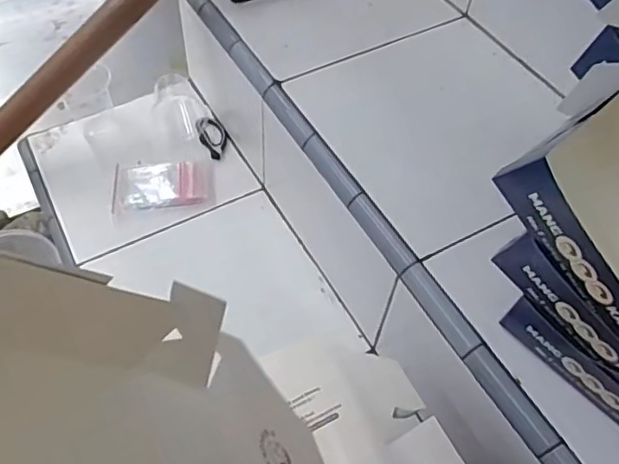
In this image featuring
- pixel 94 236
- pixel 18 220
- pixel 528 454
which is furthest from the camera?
pixel 18 220

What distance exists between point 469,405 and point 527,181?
0.251 metres

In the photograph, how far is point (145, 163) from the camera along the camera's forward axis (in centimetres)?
91.2

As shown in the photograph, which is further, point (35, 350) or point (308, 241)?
point (308, 241)

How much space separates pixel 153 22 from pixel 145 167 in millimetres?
412

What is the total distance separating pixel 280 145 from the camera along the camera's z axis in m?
0.741

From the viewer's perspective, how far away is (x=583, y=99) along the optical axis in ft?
1.577

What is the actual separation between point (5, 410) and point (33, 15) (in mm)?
1414

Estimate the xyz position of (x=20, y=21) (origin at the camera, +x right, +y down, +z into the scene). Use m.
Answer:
(-0.718, -0.524, 1.416)

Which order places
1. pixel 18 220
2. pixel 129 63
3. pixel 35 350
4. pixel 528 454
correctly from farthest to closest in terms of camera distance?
1. pixel 129 63
2. pixel 18 220
3. pixel 528 454
4. pixel 35 350

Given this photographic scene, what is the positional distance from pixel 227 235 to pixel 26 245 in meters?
0.363

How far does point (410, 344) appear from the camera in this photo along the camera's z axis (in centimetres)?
62.7

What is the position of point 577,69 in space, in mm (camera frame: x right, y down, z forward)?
(242, -147, 544)

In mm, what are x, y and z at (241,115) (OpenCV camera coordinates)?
(-113, -191, 955)

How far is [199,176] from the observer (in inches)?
34.78

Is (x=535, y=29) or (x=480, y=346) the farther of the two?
(x=535, y=29)

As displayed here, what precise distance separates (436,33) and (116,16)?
1.417 feet

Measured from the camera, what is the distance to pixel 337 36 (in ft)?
2.611

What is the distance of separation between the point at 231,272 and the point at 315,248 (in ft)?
0.395

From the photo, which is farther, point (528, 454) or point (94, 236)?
point (94, 236)

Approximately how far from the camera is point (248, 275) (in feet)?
2.634

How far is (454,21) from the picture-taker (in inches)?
30.89

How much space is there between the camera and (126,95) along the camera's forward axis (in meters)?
1.215
